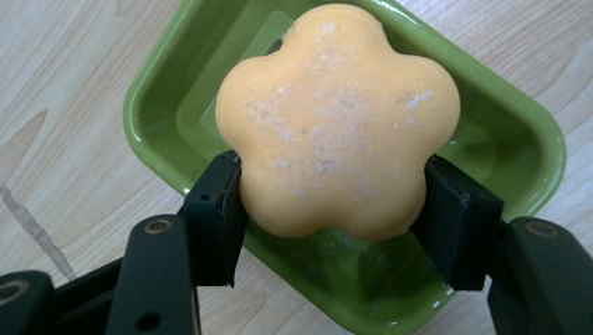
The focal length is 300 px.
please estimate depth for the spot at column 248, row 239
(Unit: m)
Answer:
Estimated at 0.10m.
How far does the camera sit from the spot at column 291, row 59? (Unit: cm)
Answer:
Roughly 7cm.
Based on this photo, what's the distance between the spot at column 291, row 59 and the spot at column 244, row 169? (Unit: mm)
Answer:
Roughly 29mm.
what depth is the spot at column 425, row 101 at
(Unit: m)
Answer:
0.07m.
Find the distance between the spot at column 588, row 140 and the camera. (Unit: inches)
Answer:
Around 4in.
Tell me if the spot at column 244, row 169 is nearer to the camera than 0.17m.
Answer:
yes
